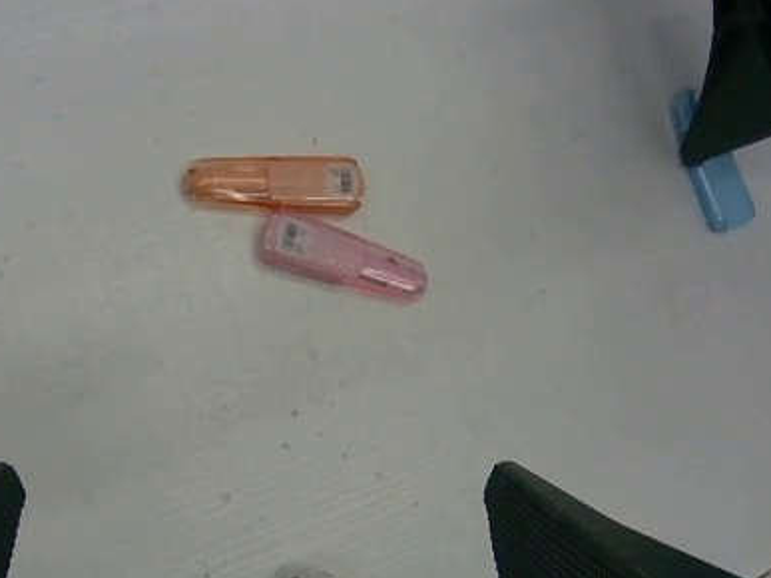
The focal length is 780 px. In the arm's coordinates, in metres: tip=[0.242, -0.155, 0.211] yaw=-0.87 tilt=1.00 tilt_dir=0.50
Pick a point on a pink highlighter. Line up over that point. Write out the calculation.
Pink highlighter: pixel (311, 248)
Going straight down, the gripper lands at: (126, 496)
Error right in the image ≈ 0.079 m
Error up in the image ≈ 0.114 m
Image right, in the arm's axes = (cos(yaw), sin(yaw)) = (cos(-0.87), sin(-0.87)) = (0.645, -0.764)
Image up, in the arm's axes = (-sin(yaw), cos(yaw)) = (0.764, 0.645)
Move = error right × image right + error up × image up = 0.079 × (0.645, -0.764) + 0.114 × (0.764, 0.645) = (0.138, 0.013) m
Target = tip + move = (0.242, -0.155) + (0.138, 0.013) = (0.380, -0.142) m
Distance to move = √(0.138² + 0.013²) = 0.139 m
Lined up before moving (within 0.02 m)? 0.139 ≥ 0.02, so no
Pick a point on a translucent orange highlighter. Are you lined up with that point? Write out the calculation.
Translucent orange highlighter: pixel (311, 186)
Going straight down, the gripper lands at: (126, 496)
Error right in the image ≈ 0.079 m
Error up in the image ≈ 0.144 m
Image right, in the arm's axes = (cos(yaw), sin(yaw)) = (cos(-0.87), sin(-0.87)) = (0.645, -0.764)
Image up, in the arm's axes = (-sin(yaw), cos(yaw)) = (0.764, 0.645)
Move = error right × image right + error up × image up = 0.079 × (0.645, -0.764) + 0.144 × (0.764, 0.645) = (0.161, 0.033) m
Target = tip + move = (0.242, -0.155) + (0.161, 0.033) = (0.403, -0.122) m
Distance to move = √(0.161² + 0.033²) = 0.164 m
Lined up (within 0.02 m)? 0.164 ≥ 0.02, so no
